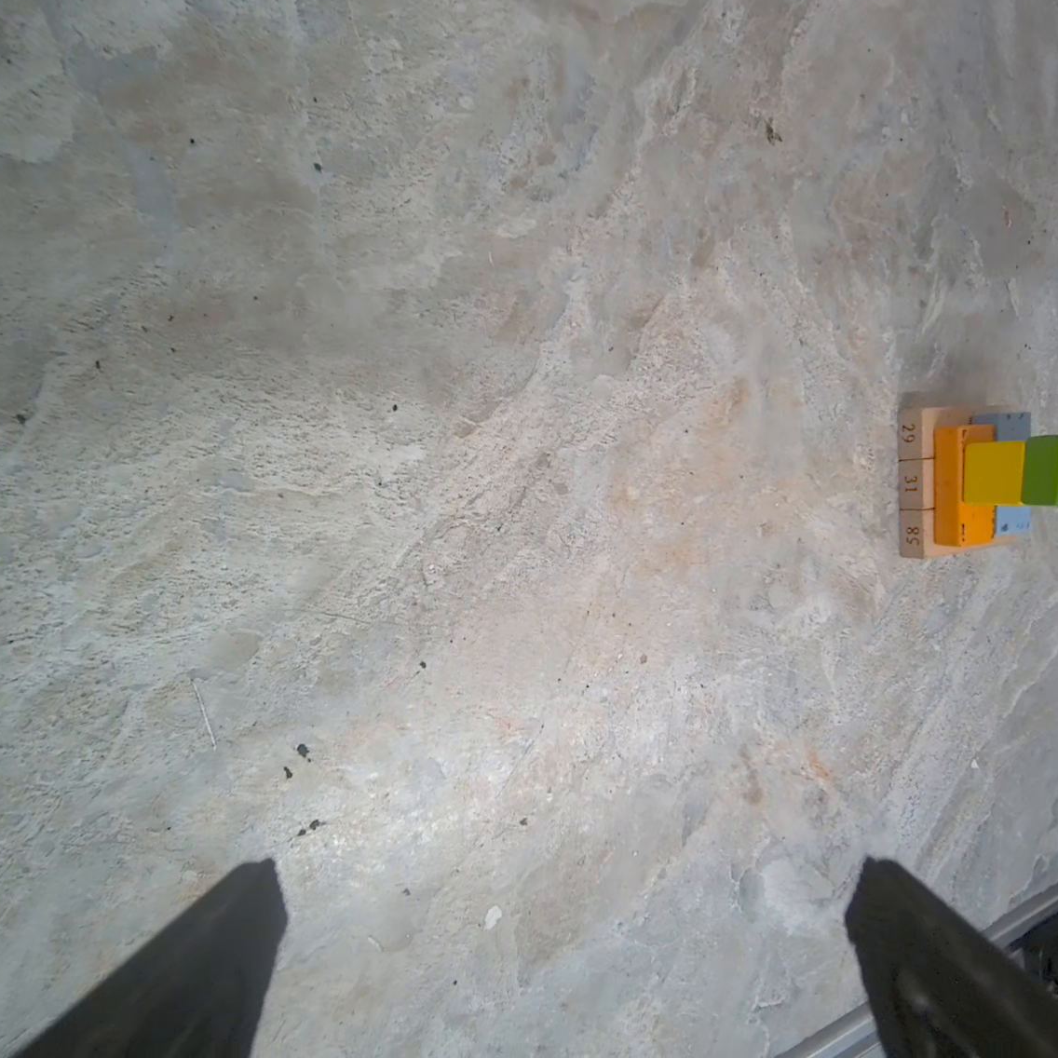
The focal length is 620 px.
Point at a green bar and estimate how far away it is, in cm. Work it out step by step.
Location: (1049, 473)
Edge pixels: (1048, 504), (1053, 435)
Span in the image = √((1053 − 1048)² + (504 − 435)²) = 69 px
True span ≈ 3.1 cm
Distance = focal length × true span ÷ span in the image = 620 × 3.1 ÷ 69 = 27.9 cm
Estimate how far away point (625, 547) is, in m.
0.274
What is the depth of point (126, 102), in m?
0.194
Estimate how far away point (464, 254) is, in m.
0.239
